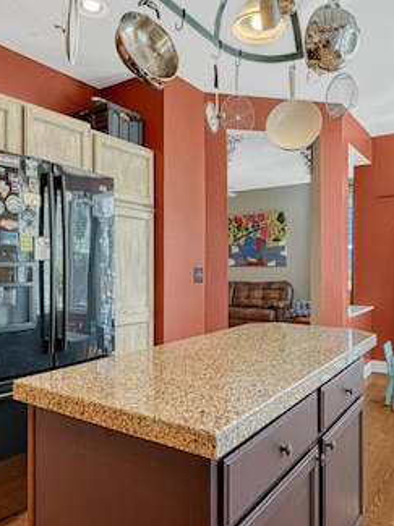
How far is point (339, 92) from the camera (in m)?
1.950
